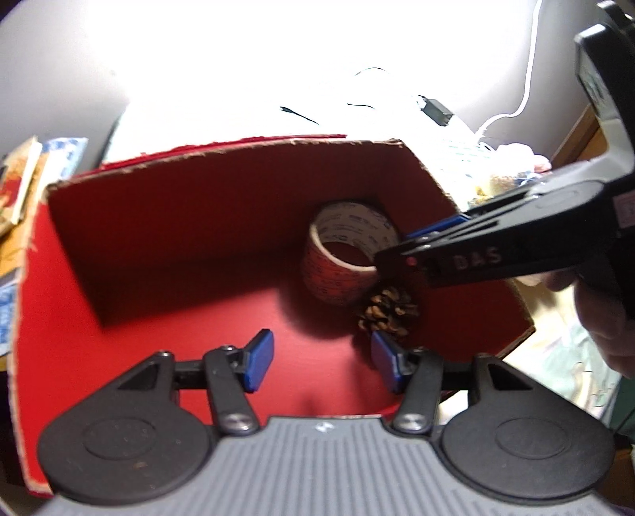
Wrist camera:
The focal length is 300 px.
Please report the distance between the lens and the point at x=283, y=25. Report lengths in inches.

17.0 in

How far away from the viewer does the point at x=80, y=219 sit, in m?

0.162 m

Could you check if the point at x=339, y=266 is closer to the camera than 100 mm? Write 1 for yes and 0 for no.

0

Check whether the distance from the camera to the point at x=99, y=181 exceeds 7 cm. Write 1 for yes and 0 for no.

1

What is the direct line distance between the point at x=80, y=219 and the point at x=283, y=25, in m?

0.518 m

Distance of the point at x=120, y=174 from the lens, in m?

0.157 m

